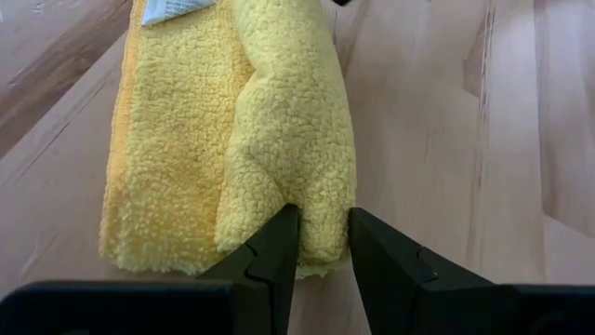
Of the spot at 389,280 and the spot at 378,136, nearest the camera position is the spot at 389,280.
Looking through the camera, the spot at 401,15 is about 0.156m away.
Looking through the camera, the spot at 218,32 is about 0.140m away.
